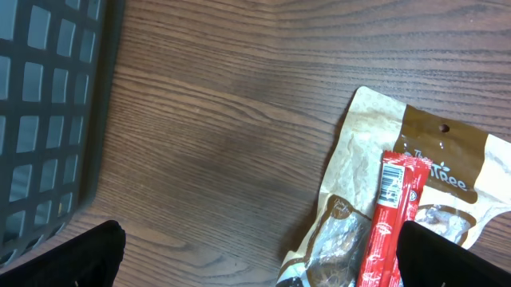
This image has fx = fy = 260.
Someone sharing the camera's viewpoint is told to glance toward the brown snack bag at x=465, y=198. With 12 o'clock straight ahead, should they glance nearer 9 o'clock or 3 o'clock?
3 o'clock.

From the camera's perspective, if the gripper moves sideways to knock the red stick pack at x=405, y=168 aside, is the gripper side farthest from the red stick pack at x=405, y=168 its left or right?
Left.

